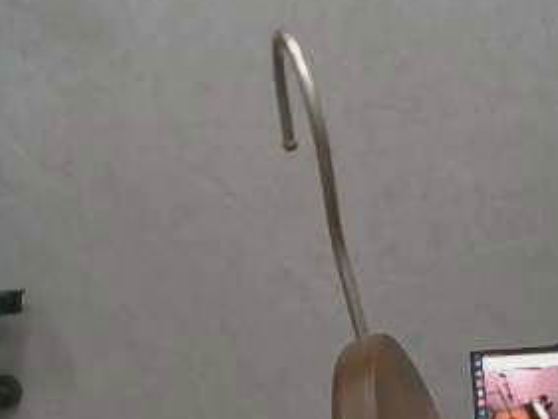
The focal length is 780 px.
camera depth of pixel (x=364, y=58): 4 feet
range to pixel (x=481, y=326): 4 feet
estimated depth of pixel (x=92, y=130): 5 feet
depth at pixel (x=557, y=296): 4 feet
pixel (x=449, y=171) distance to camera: 4 feet
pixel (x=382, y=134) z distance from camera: 4 feet
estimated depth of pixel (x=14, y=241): 5 feet
